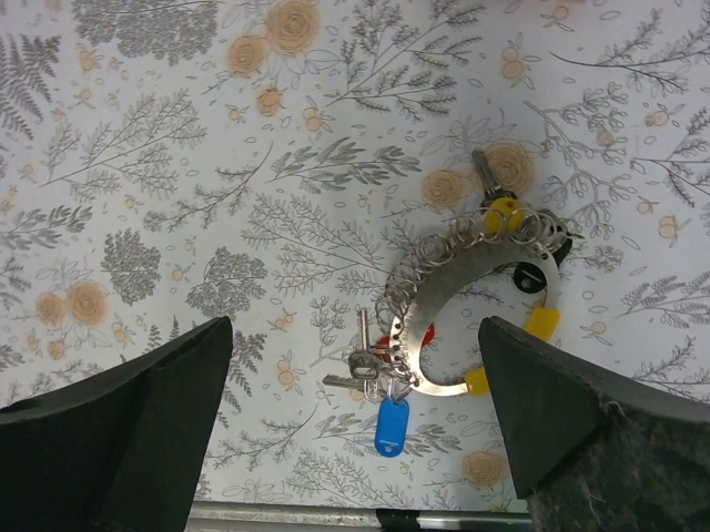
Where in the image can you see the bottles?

I can't tell, because I don't see any bottles.

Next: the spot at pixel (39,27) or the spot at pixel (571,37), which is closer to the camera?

the spot at pixel (571,37)

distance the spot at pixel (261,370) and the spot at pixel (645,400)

30.3 centimeters

